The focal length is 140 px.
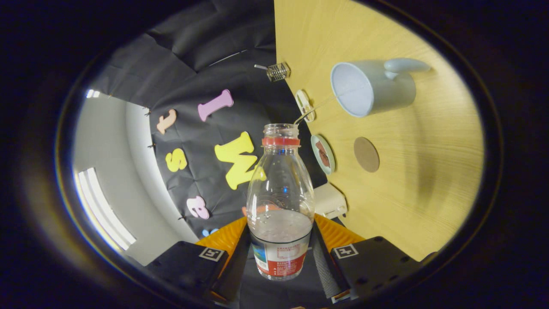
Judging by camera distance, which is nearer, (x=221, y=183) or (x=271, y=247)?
(x=271, y=247)

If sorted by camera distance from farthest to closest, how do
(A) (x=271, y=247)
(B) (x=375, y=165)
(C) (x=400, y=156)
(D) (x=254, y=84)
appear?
1. (D) (x=254, y=84)
2. (B) (x=375, y=165)
3. (C) (x=400, y=156)
4. (A) (x=271, y=247)

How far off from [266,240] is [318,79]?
0.49m

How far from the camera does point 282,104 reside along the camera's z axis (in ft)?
2.62

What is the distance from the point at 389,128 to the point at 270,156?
23.2 cm

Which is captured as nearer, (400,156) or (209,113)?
(400,156)

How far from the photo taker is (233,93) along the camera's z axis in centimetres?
81.4

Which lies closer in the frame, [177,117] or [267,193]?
[267,193]

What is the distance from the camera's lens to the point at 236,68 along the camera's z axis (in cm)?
78.6

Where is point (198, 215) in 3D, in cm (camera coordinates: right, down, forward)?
(-69.1, 53.6, 95.9)

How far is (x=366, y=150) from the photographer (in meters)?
0.30

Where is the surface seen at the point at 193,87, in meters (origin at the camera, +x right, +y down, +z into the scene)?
(-0.675, -0.649, 0.803)

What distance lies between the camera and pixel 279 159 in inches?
3.99

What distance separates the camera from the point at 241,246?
0.09m

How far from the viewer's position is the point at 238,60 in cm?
76.9

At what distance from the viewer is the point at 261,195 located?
0.321 feet

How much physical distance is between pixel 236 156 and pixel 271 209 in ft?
2.69

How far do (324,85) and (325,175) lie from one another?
1.914 feet

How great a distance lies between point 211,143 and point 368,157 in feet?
2.95

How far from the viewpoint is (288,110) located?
2.620 ft

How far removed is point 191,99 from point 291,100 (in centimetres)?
75.2

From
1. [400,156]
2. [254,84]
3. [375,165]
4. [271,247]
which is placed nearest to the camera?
[271,247]

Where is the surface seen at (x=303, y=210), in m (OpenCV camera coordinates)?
(0.018, 0.043, 0.098)
